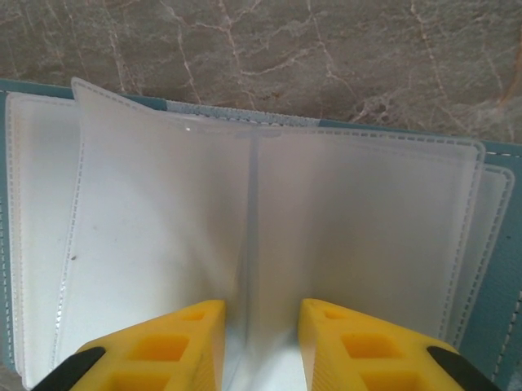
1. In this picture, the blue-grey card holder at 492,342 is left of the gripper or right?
Should be right.
